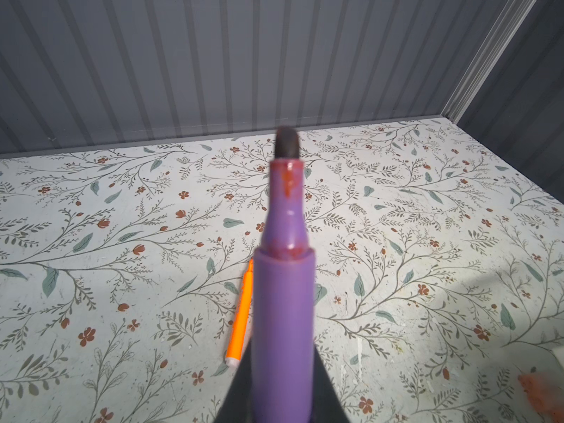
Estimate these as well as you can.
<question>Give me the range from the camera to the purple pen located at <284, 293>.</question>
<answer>Maybe 2.0 inches.</answer>
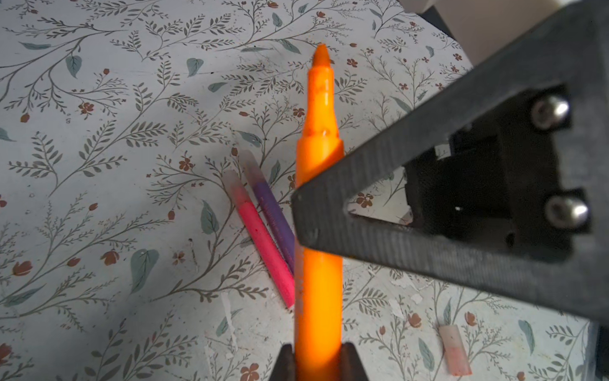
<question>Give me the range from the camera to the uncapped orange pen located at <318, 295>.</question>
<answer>Maybe 3.3 inches.</answer>
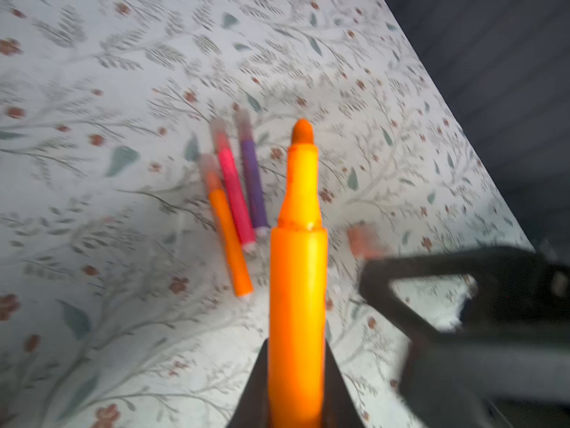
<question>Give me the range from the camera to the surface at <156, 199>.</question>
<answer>Maybe 8.5 inches.</answer>
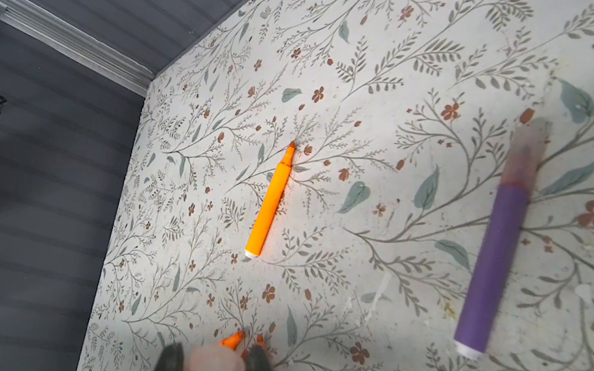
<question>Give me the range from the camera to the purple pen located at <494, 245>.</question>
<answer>Maybe 9.9 inches.</answer>
